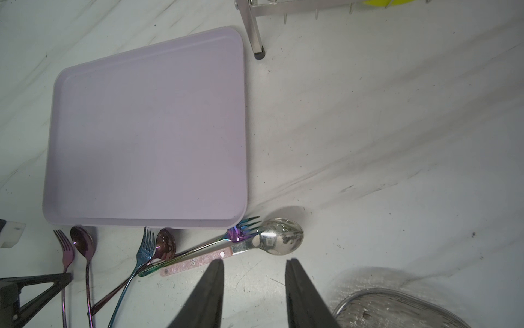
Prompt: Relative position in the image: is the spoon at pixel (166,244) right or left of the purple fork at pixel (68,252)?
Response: Right

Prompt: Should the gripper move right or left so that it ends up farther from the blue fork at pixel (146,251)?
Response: Right

